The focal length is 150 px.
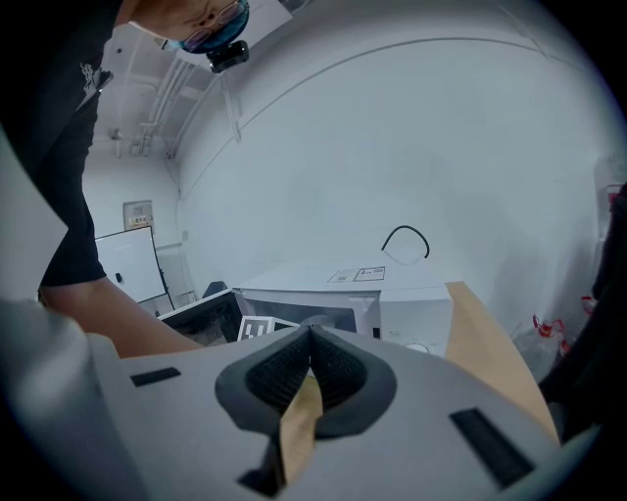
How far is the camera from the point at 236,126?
92.9 cm

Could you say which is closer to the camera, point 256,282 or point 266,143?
point 256,282

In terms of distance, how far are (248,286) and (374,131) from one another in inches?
32.42

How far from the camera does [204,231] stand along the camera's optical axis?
141.6 centimetres

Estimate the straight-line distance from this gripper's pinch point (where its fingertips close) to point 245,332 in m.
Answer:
0.18

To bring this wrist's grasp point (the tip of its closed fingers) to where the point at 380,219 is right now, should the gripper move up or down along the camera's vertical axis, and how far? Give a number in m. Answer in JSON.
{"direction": "up", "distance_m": 0.195}

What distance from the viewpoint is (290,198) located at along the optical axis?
841 millimetres

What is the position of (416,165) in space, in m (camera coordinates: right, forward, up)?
(0.456, 0.520, 0.372)

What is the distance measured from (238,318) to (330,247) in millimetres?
575

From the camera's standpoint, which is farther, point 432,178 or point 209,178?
point 209,178

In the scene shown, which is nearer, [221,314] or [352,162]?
[221,314]

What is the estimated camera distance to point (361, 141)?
601 mm

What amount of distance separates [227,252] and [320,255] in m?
0.94

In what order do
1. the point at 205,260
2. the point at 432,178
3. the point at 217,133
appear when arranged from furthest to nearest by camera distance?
the point at 205,260, the point at 217,133, the point at 432,178

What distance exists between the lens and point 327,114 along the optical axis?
63.6cm

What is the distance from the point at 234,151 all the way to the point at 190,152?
1.13 m

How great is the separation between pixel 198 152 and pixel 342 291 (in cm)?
213.0

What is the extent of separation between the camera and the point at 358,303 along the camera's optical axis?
0.19 metres

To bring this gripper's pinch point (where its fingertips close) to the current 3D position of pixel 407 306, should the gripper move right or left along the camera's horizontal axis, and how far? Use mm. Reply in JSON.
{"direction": "right", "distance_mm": 107}

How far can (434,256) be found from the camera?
1.848ft

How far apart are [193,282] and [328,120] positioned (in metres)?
2.50

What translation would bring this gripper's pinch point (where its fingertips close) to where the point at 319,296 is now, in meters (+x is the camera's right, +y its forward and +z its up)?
(0.017, 0.113, -0.018)

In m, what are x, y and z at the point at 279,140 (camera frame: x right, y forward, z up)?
(-0.213, 0.795, 0.695)

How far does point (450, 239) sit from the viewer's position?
51.6 centimetres

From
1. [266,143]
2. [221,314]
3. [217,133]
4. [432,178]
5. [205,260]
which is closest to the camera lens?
[221,314]

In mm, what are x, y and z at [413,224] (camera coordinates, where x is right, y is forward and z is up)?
(451, 583, 115)

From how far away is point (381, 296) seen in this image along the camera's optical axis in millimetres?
157
